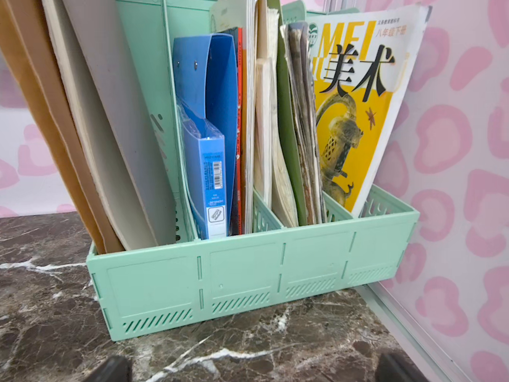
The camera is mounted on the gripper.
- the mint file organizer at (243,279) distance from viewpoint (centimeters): 24.7
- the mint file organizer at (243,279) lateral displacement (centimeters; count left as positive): +0.8
